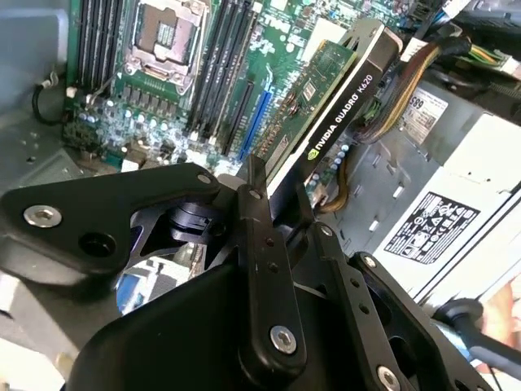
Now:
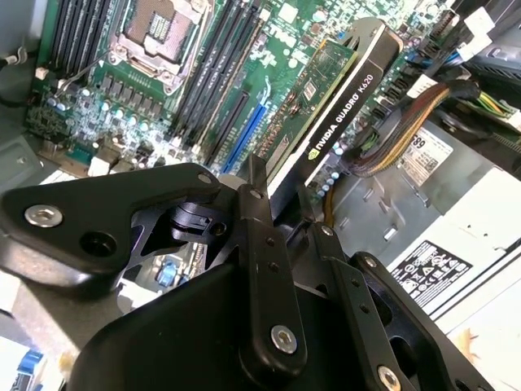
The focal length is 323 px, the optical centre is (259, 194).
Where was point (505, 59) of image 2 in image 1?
[488, 9]
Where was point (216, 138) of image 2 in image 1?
[230, 127]
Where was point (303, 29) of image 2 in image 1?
[295, 14]
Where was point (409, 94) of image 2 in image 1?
[402, 58]
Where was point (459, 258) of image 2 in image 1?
[465, 205]
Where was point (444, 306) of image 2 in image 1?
[458, 254]
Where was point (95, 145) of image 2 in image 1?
[124, 149]
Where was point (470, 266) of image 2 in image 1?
[478, 212]
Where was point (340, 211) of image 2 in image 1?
[353, 180]
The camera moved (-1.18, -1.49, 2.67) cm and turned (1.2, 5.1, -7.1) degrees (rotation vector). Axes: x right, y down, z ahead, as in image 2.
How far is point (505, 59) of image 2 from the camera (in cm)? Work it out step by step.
Match in image 1: (488, 9)
Lens distortion: small
With the camera's turn undone = (488, 9) rotated by (-1.2, -5.1, 7.1) degrees = (464, 54)
Parallax in x = 464 - 505 = -41 px
Pixels from centre = 464 - 259 = 205 px
Depth = (focal length × move right - pixels from centre × move ahead) / parallax = (323 × (-1.18) - 205 × 2.67) / (-41) = (-381.14 - 547.35) / (-41) = -928.49 / (-41) = 22.6 cm
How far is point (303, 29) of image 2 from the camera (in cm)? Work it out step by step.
Match in image 1: (295, 14)
Lens distortion: small
With the camera's turn undone = (295, 14) rotated by (-1.2, -5.1, 7.1) degrees = (287, 28)
Parallax in x = 287 - 303 = -16 px
Pixels from centre = 287 - 259 = 28 px
Depth = (focal length × move right - pixels from centre × move ahead) / parallax = (323 × (-1.18) - 28 × 2.67) / (-16) = (-381.14 - 74.76) / (-16) = -455.9 / (-16) = 28.5 cm
